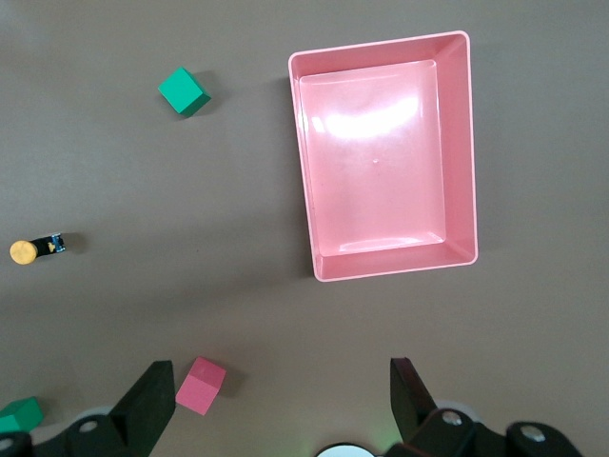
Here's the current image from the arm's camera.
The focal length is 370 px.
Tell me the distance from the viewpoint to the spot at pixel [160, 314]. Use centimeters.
67.0
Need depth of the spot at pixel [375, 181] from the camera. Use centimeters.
61.7
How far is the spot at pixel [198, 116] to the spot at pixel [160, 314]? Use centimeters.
35.8
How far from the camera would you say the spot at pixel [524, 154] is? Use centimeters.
60.4
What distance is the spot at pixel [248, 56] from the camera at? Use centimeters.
57.8
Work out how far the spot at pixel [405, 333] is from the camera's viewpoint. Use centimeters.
67.3
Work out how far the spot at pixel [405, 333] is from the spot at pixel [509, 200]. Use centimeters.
29.5
